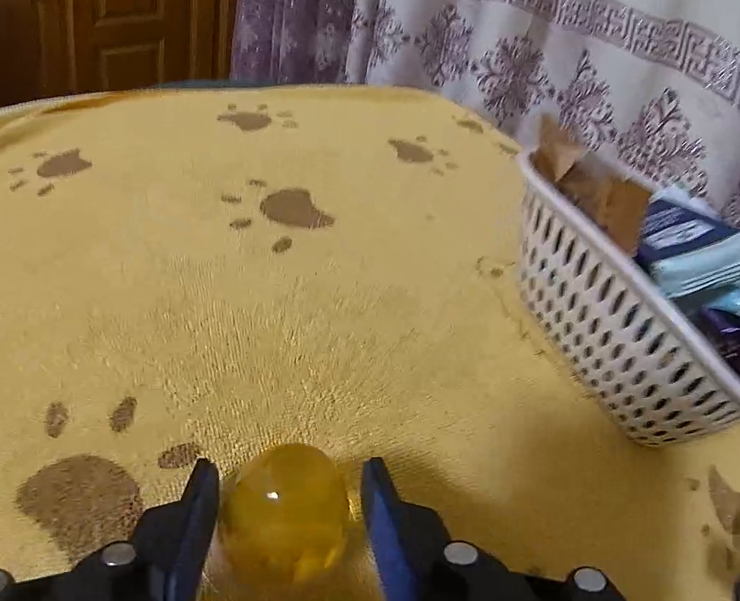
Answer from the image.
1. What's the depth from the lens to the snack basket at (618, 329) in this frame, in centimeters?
15.0 cm
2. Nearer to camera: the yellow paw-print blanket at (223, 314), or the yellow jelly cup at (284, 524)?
the yellow jelly cup
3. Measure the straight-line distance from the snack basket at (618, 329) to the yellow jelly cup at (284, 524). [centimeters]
13.5 cm
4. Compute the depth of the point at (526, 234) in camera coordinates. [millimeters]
190 mm
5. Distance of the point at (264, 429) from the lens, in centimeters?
13.8 cm
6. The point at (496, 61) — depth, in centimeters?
46.9 cm
